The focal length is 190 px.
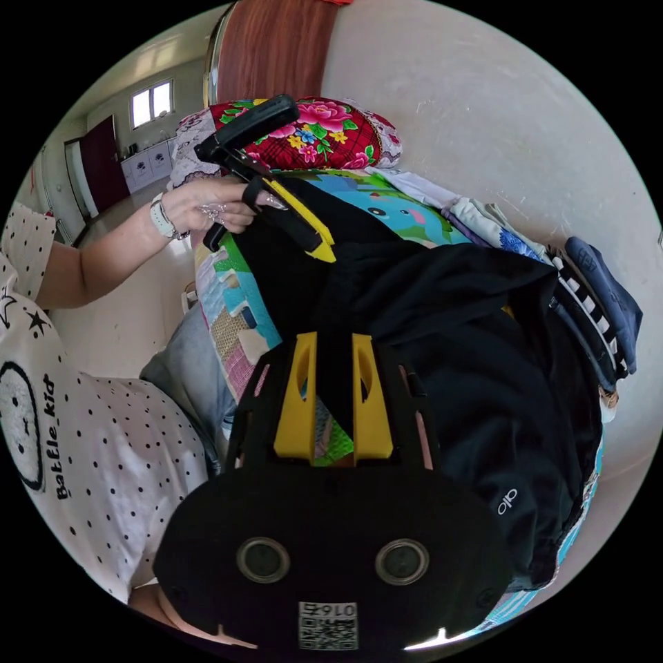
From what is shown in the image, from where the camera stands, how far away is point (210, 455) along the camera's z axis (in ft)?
1.192

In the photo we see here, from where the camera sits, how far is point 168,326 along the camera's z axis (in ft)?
3.377

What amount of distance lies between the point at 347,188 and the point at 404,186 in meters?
0.314

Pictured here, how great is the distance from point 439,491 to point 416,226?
2.173 feet

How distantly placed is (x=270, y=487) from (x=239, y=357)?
0.885ft

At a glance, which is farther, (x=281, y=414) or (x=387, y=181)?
(x=387, y=181)

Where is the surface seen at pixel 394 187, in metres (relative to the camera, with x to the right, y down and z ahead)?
(0.279, -0.707, 0.730)

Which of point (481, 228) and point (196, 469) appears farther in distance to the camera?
point (481, 228)

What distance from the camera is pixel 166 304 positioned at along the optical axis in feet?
3.575

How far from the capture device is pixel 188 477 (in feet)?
0.756

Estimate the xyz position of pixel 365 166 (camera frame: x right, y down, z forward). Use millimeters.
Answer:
(167, -942, 814)

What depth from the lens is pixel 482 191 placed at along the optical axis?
0.670 metres

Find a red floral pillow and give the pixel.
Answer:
(311, 138)

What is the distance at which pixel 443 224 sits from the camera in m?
0.587

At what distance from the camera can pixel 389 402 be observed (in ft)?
0.247

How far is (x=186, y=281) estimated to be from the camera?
1.195 metres

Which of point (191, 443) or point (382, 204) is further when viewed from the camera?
point (382, 204)

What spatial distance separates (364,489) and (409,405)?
0.129 ft

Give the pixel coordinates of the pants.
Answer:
(483,359)
